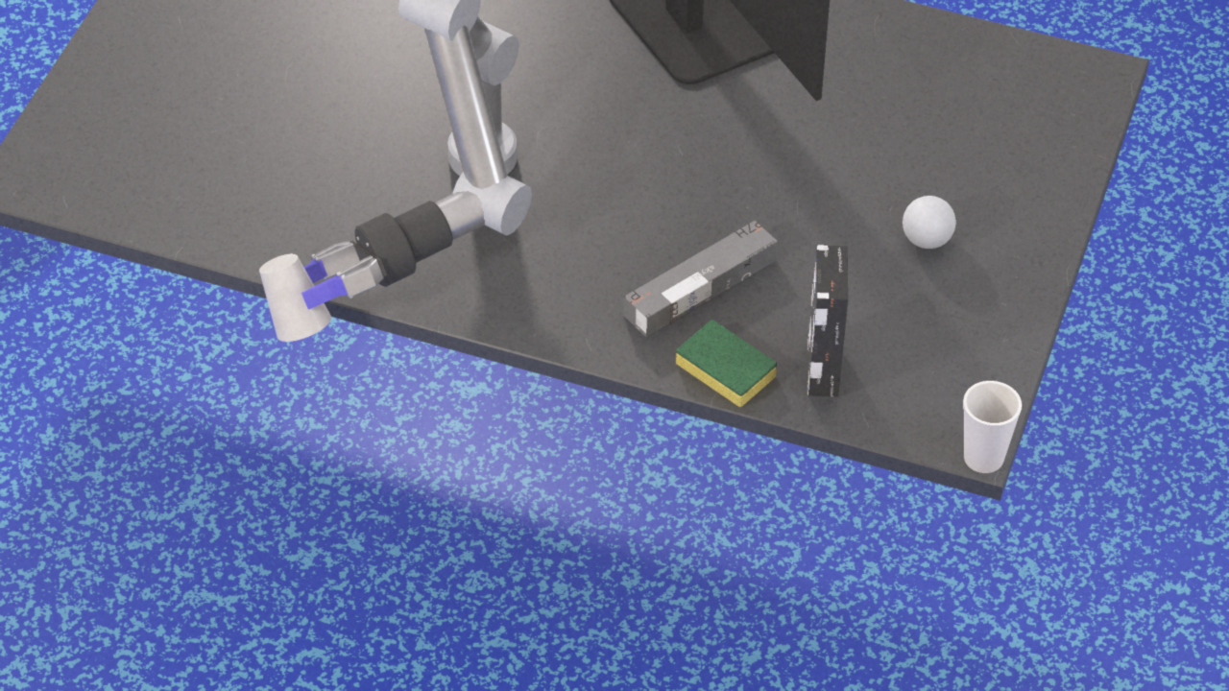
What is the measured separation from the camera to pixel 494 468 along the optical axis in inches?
187.10

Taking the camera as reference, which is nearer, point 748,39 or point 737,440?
point 748,39

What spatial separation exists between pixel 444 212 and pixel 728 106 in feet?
1.675

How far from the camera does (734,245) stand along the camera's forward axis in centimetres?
398.1

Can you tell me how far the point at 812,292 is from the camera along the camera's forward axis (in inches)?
151.27

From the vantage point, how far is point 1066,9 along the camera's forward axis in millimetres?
5420

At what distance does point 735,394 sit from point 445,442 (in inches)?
40.34

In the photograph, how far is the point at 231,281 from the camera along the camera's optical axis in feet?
13.118

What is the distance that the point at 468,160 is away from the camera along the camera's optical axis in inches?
152.28

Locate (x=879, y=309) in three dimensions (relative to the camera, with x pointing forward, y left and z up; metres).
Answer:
(3.963, -0.331, 0.045)

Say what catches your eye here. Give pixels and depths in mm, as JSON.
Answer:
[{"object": "box", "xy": [828, 321], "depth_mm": 3764}, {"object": "sponge", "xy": [726, 363], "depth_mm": 3868}]

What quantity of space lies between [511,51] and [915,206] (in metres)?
0.543

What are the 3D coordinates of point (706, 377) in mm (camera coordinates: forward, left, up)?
(3869, -112, -39)

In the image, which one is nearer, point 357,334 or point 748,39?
point 748,39

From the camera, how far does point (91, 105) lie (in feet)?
13.720

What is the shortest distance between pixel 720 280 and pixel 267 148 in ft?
2.079

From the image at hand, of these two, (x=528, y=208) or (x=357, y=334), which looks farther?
(x=357, y=334)

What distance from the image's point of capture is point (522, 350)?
391.2cm
